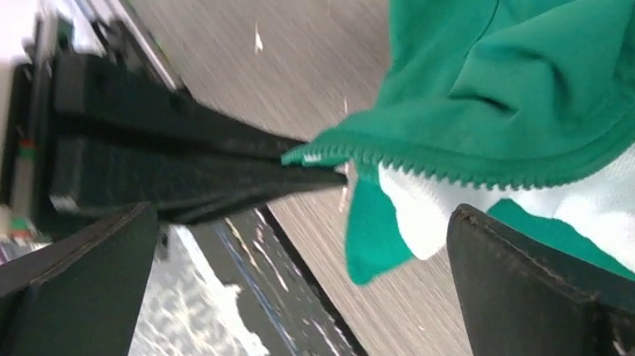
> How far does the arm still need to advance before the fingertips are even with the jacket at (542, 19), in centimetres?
5.1 centimetres
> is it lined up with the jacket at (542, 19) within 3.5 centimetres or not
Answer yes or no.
no
